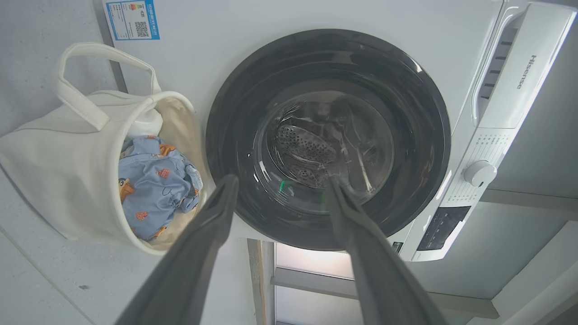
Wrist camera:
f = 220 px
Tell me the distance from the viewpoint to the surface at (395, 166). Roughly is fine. Looks like 48 cm.
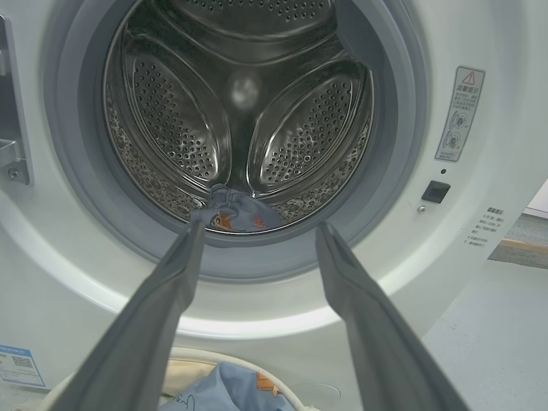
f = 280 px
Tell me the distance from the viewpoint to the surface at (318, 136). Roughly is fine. Looks like 61 cm.
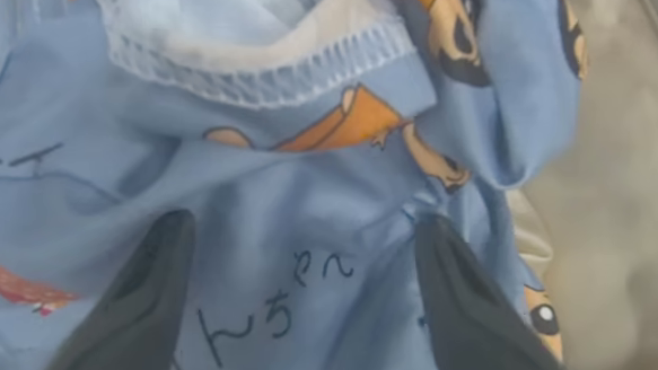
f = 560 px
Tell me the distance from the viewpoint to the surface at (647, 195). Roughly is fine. Looks like 14 cm.
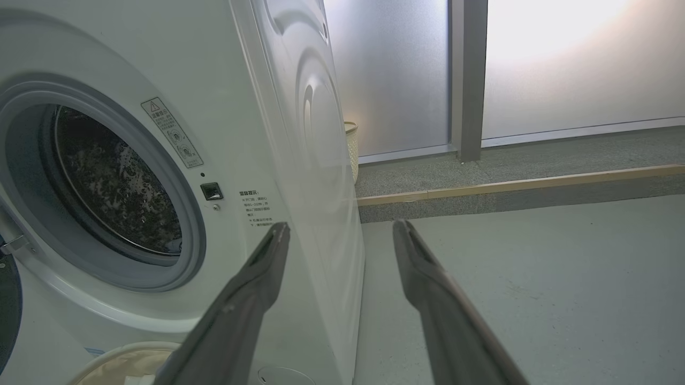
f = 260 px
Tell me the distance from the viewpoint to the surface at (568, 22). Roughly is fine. Looks like 96 cm.
